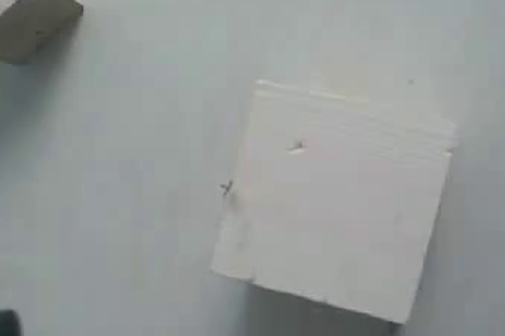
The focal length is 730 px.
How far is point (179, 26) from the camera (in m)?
0.379
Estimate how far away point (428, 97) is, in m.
0.353
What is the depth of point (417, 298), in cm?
35.1
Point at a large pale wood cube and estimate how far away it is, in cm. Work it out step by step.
Location: (331, 202)
Edge pixels: (236, 173), (434, 224)
Span in the image = √((434 - 236)² + (224 - 173)²) = 204 px
Actual span ≈ 7.8 cm
Distance from the camera = focal length × actual span / span in the image = 730 × 7.8 / 204 = 27.9 cm
